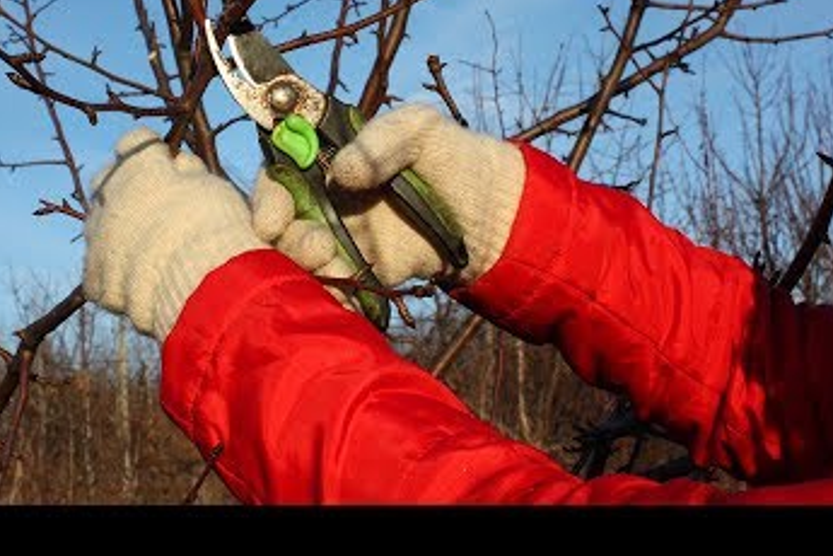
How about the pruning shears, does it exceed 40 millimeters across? Yes
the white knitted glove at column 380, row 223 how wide 94 millimeters
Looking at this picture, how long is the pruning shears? 196 millimeters
